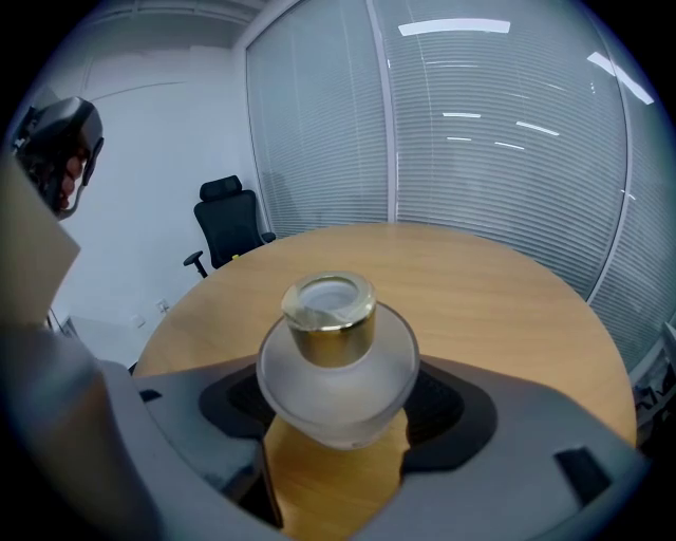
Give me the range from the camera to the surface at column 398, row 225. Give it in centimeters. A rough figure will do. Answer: 66 centimeters
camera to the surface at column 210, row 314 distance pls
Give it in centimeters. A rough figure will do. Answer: 24 centimeters
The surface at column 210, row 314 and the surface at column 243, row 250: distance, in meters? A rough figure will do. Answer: 1.15 meters
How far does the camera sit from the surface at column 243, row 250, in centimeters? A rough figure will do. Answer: 120 centimeters
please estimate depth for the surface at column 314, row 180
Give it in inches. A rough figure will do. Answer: 34 inches
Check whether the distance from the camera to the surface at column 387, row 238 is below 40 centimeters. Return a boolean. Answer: False
